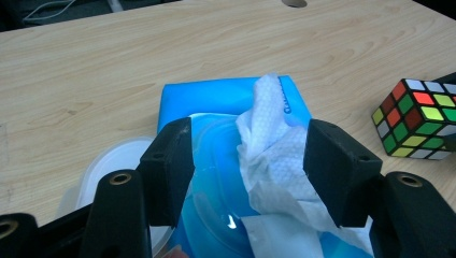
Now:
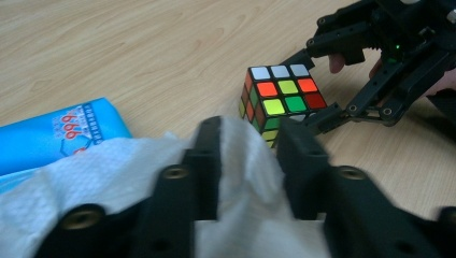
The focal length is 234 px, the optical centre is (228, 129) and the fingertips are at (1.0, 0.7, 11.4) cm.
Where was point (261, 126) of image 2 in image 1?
[412, 129]
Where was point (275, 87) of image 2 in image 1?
[431, 98]
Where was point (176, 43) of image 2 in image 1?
[312, 54]
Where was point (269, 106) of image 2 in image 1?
[427, 112]
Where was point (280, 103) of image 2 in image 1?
[437, 112]
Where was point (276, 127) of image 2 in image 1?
[428, 133]
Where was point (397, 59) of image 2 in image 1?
out of view
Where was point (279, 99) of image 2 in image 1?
[436, 108]
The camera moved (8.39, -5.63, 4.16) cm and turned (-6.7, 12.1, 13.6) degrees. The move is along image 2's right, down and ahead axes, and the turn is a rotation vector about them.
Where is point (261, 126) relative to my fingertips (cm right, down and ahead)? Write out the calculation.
Match in image 1: (412, 129)
Lens distortion: small
With the camera's turn undone = (412, 129) rotated by (6.7, -12.1, -13.6) degrees = (338, 70)
Parallax in x = 338 - 261 = 77 px
Pixels from centre = 338 - 228 = 110 px
Depth = (focal length * move right - pixels from centre * move ahead) / parallax = (234 * 8.39 - 110 * 4.16) / 77 = (1963.26 - 457.6) / 77 = 1505.66 / 77 = 19.6 cm
Right of the camera = (x - centre x) * depth / focal length = (261 - 228) * 19.6 / 234 = 2.8 cm
Down from the camera = (y - centre y) * depth / focal length = (126 - 129) * 19.6 / 234 = -0.3 cm
From the fingertips = (right, down, depth) - fingertips = (2.8, -0.3, 19.6) - (1.0, 0.7, 11.4) = (1.8, -1.0, 8.2) cm
Would the fingertips close on that exact spot? no
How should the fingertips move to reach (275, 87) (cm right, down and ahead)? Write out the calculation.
Match in image 1: (431, 98)
Lens distortion: small
With the camera's turn undone = (431, 98) rotated by (6.7, -12.1, -13.6) degrees = (348, 39)
Parallax in x = 348 - 275 = 73 px
Pixels from centre = 348 - 228 = 120 px
Depth = (focal length * move right - pixels from centre * move ahead) / parallax = (234 * 8.39 - 120 * 4.16) / 73 = (1963.26 - 499.2) / 73 = 1464.06 / 73 = 20.1 cm
Right of the camera = (x - centre x) * depth / focal length = (275 - 228) * 20.1 / 234 = 4.0 cm
Down from the camera = (y - centre y) * depth / focal length = (87 - 129) * 20.1 / 234 = -3.6 cm
From the fingertips = (right, down, depth) - fingertips = (4.0, -3.6, 20.1) - (1.0, 0.7, 11.4) = (3.0, -4.3, 8.7) cm
Would the fingertips close on that exact spot? no
